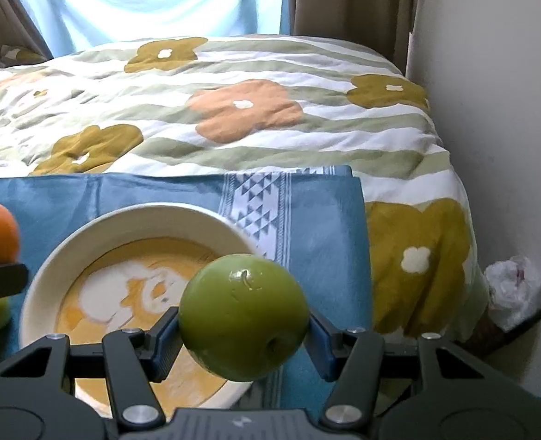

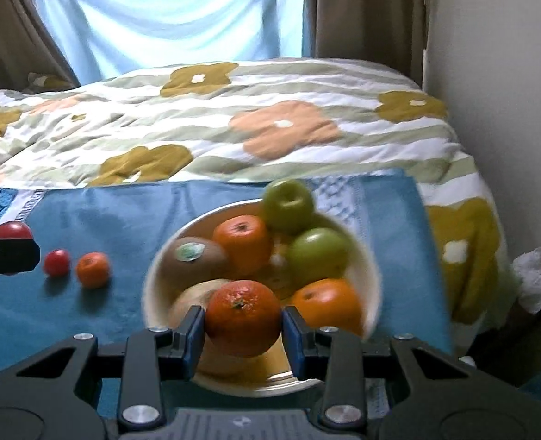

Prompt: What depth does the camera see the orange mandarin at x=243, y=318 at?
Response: 0.123m

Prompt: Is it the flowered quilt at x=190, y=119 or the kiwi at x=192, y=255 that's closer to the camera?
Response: the kiwi

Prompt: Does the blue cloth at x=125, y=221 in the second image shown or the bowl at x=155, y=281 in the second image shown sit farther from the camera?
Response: the blue cloth

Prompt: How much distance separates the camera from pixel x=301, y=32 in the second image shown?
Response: 1.438m

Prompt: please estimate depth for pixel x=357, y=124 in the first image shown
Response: 0.753m

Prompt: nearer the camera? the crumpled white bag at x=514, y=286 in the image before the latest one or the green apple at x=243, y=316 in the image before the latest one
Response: the green apple

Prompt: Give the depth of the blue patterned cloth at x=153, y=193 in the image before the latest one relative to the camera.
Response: 0.352m

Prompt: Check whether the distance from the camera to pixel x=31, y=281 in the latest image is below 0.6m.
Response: yes

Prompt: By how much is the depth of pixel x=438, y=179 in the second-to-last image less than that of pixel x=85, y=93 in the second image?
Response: 0.533m

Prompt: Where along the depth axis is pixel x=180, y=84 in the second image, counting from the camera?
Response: 1.144m

